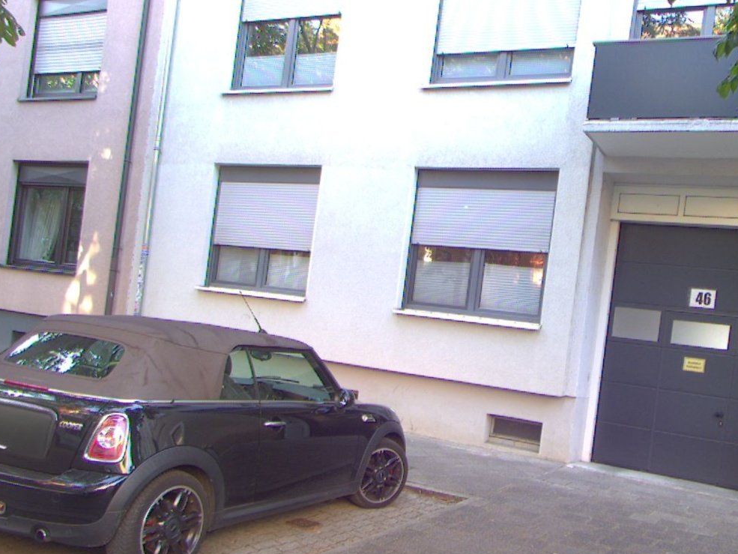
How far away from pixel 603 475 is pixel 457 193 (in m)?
4.07

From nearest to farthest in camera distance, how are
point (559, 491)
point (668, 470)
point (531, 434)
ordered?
point (559, 491)
point (668, 470)
point (531, 434)

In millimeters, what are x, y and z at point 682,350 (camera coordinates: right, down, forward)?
(3856, 836, 8587)

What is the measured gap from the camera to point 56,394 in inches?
171

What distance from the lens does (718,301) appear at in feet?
27.8

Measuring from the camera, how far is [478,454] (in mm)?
9044

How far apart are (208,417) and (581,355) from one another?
5433 millimetres

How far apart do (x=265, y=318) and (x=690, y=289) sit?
6.17 m

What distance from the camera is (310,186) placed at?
1152 centimetres

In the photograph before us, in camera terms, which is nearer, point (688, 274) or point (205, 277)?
point (688, 274)

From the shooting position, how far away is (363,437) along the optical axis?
5978mm

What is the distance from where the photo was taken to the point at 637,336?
9000mm

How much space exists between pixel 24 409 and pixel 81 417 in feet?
0.95

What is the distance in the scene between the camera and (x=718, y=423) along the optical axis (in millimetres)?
8240

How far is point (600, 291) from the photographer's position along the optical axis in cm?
912

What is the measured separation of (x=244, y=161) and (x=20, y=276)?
551 cm

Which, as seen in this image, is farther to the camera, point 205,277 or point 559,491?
point 205,277

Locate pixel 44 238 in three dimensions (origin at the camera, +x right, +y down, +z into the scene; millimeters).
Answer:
(-6111, -634, 15719)

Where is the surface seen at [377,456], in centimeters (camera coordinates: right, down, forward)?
(7, 148, 628)

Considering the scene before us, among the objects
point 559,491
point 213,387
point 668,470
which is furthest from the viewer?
point 668,470

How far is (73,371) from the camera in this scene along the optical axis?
4.48 meters

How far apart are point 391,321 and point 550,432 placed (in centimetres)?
267

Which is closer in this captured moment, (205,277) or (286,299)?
(286,299)
